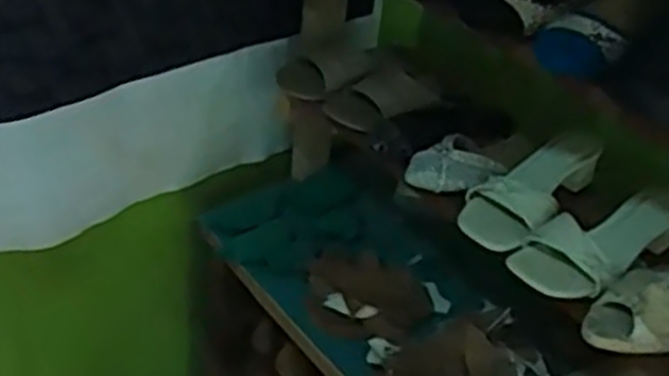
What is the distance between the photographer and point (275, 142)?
4.673 ft

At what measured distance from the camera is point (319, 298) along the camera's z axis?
122.1 cm

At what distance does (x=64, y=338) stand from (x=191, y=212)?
309mm

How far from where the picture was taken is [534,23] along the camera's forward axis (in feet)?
2.832

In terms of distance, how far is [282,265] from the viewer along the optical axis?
1.249 m

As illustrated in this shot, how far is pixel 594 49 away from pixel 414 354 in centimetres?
48.8

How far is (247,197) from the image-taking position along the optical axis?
1370 millimetres

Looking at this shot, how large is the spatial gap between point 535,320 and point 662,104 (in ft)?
1.555

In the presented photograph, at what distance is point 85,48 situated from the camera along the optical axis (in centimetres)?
109.4

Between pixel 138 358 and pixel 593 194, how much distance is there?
2.760 ft

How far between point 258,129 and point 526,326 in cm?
51.2

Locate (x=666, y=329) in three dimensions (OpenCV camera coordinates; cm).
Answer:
(31.9, 13.8, 86.8)

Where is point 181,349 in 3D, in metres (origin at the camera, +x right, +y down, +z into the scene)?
(-0.284, 0.299, 1.530)

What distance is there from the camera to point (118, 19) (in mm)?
1090

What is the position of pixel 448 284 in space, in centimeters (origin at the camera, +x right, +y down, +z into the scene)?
(16.9, 14.5, 130.4)

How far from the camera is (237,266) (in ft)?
4.149

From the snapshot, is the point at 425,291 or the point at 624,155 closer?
the point at 624,155

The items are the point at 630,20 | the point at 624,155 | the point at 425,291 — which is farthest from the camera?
the point at 425,291

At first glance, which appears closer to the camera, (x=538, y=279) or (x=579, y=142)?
(x=538, y=279)

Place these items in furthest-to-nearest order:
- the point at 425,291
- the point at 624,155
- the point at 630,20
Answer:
the point at 425,291 → the point at 624,155 → the point at 630,20

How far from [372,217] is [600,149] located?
1.407 feet

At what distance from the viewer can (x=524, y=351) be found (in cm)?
116.4
